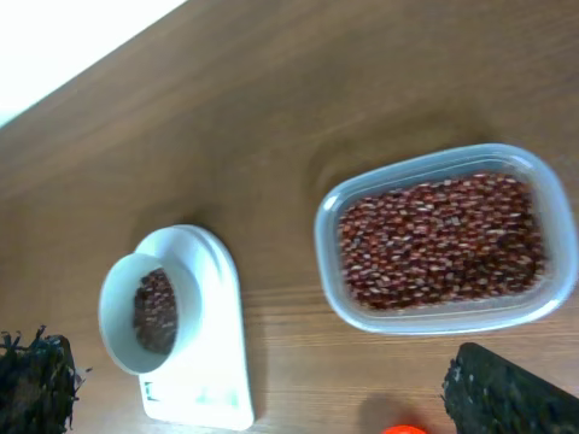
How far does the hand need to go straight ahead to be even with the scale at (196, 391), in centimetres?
23.9

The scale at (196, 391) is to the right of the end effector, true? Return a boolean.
False

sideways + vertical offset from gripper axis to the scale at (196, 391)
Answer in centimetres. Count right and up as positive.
(-8.0, -28.2)

